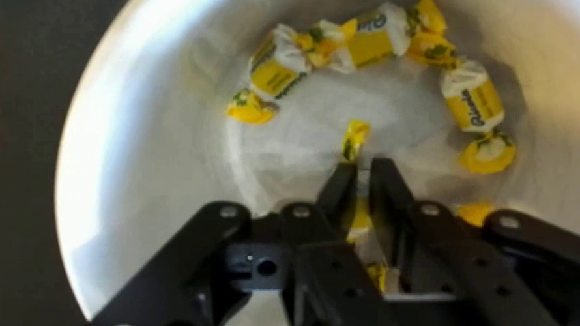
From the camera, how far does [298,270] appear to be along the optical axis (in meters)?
0.103

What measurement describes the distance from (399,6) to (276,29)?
1.54 inches

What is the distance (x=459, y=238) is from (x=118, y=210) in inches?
3.43

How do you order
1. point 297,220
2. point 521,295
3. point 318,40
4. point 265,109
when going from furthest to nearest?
point 265,109, point 318,40, point 297,220, point 521,295

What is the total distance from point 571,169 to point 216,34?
11.3cm

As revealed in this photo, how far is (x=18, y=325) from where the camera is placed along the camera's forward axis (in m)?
0.229

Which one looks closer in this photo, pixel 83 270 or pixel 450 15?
pixel 83 270

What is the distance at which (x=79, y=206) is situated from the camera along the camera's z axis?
11.9cm

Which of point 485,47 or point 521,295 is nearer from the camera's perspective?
point 521,295

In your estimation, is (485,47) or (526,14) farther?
(485,47)

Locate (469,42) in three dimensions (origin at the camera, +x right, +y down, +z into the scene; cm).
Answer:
(5.8, -3.9, 15.5)

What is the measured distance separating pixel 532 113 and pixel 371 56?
2.21 inches

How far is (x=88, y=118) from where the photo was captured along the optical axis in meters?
0.114

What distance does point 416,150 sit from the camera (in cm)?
17.5

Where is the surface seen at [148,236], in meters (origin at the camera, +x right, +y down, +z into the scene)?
(-0.042, 0.022, 0.141)

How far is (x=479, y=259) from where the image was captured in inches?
3.95

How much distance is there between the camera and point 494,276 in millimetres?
95

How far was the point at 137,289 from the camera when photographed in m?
0.097

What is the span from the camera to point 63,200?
0.118 metres

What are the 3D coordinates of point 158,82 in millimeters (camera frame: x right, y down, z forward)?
(-36, -22, 127)

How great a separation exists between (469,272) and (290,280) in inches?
1.68

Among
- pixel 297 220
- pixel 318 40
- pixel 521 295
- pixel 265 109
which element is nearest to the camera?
pixel 521 295

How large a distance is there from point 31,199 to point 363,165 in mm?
140
